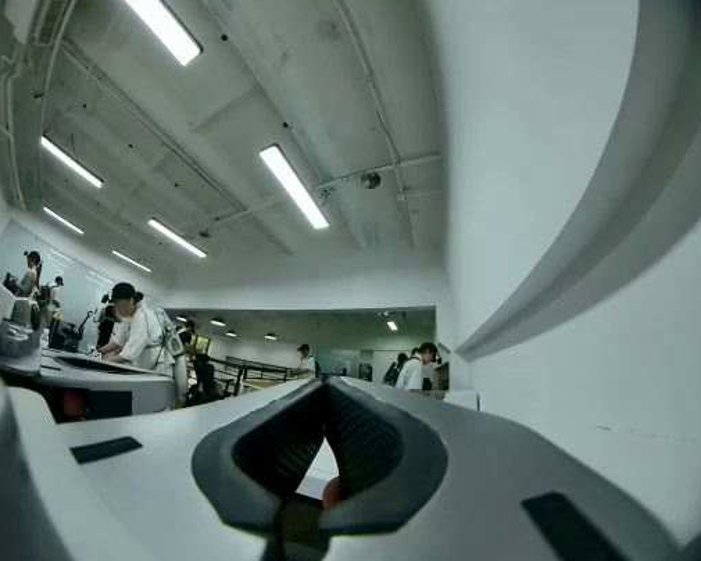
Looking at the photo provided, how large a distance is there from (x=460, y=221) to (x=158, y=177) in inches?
167.98

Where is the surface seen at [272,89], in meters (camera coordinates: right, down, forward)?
(-0.611, -1.599, 1.296)

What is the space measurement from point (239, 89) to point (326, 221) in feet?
5.50

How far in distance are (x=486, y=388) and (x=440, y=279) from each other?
5.405ft

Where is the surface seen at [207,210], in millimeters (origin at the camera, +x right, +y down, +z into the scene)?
(-2574, -1276, 3177)

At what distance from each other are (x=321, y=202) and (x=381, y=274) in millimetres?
1401

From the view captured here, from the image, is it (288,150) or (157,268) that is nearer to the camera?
(288,150)

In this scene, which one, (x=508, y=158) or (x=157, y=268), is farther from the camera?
(x=157, y=268)

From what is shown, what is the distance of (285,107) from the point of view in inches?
57.33

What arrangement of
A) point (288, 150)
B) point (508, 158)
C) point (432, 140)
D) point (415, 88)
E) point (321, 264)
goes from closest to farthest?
1. point (508, 158)
2. point (415, 88)
3. point (432, 140)
4. point (288, 150)
5. point (321, 264)

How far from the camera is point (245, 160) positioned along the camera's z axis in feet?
7.16

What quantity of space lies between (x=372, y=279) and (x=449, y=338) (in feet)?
4.48

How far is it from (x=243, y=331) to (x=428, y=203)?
5.36 meters

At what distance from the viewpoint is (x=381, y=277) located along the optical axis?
320.1 centimetres

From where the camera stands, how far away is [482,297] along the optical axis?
117.5 centimetres

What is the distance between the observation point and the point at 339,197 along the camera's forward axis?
243.1cm

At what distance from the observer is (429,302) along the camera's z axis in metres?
2.82

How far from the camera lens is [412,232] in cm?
285.4

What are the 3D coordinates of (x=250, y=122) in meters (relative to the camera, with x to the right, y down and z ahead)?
(-1.023, -1.675, 1.738)

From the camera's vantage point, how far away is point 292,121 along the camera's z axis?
1562 mm

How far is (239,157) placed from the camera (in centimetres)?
213.8

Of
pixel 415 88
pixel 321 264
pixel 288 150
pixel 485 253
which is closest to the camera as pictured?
pixel 485 253

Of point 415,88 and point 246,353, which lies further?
point 246,353
